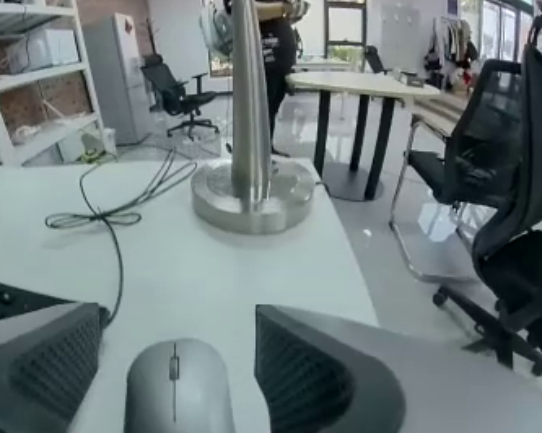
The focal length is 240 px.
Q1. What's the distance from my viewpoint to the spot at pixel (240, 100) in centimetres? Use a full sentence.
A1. The distance between the lens and the spot at pixel (240, 100) is 24.1 cm.

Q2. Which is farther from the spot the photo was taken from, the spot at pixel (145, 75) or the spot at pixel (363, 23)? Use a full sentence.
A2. Comparing the spot at pixel (363, 23) and the spot at pixel (145, 75), the more distant object is the spot at pixel (363, 23).

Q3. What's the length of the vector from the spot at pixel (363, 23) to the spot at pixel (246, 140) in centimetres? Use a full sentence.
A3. A string stretched from the spot at pixel (363, 23) to the spot at pixel (246, 140) would measure 678.2 cm.

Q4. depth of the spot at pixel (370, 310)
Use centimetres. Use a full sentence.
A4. In camera coordinates, the spot at pixel (370, 310) has a depth of 21.0 cm.

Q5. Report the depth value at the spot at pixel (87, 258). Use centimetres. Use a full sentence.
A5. The spot at pixel (87, 258) has a depth from the camera of 21.4 cm.

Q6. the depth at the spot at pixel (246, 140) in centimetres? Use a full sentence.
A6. The depth of the spot at pixel (246, 140) is 25.9 cm.

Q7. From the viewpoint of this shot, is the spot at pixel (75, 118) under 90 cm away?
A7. No

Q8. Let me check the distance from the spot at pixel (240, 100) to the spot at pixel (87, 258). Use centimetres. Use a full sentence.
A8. distance from the spot at pixel (240, 100) to the spot at pixel (87, 258) is roughly 23.8 cm

